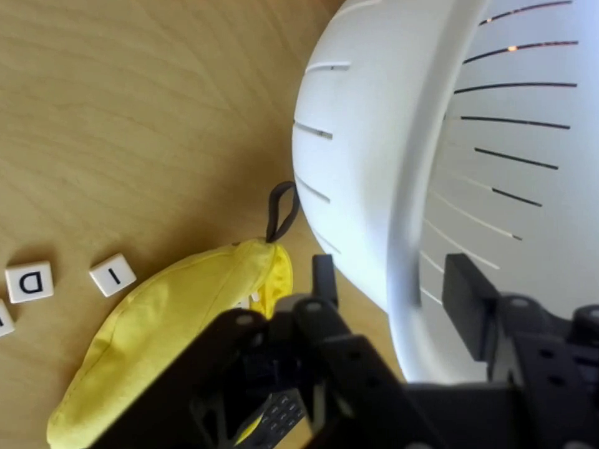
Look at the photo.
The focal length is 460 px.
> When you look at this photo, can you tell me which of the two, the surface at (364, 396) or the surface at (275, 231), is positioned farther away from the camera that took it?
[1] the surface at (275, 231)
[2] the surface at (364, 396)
1
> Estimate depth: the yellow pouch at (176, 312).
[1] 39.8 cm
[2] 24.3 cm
2
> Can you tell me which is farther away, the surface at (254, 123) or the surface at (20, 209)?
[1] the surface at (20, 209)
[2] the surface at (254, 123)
2
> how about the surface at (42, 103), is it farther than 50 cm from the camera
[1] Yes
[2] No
2
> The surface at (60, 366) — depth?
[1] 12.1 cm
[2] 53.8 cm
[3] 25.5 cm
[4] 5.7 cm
3
